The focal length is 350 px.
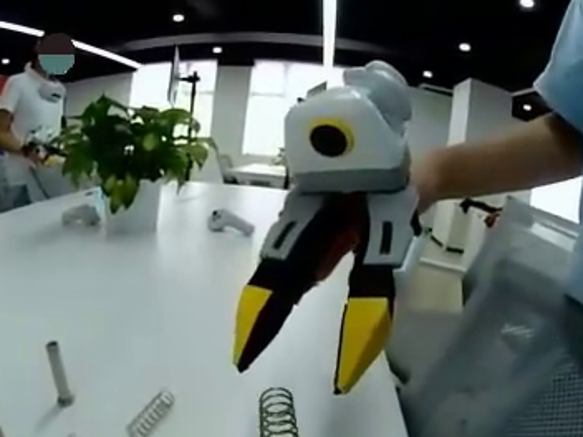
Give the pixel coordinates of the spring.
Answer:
(282,436)

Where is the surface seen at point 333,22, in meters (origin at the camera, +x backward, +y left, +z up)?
(-3.691, -0.487, 2.373)

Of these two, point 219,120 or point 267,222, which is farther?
point 219,120

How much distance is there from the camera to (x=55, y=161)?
4.171 feet

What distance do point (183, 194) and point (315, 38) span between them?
4.255 meters

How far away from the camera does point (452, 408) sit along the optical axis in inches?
9.39

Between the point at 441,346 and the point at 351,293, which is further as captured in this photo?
the point at 441,346

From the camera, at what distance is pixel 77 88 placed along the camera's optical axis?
5.537 metres

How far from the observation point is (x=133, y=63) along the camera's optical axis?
5473mm

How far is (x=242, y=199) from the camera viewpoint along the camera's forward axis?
147.1cm

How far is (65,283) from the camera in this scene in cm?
46.0

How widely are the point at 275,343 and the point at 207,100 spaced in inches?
235.38

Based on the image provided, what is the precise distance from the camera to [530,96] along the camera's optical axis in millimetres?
3966

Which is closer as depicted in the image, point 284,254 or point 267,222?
point 284,254

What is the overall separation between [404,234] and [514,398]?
0.505ft

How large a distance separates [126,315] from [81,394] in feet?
0.518

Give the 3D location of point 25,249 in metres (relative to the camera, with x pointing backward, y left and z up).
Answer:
(-0.603, 0.576, -0.031)

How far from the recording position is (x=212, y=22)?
4616mm
